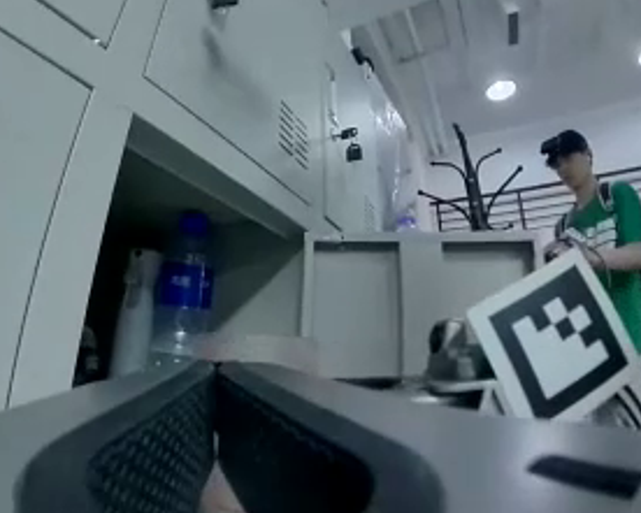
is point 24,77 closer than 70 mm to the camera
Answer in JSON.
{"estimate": false}

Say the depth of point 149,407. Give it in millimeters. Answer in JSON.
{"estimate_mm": 81}

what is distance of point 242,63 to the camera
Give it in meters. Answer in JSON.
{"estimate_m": 0.292}

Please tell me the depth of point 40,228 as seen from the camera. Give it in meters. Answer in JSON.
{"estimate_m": 0.121}

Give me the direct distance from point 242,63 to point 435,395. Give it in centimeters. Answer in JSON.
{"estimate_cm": 29.9}

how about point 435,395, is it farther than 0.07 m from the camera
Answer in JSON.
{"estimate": true}

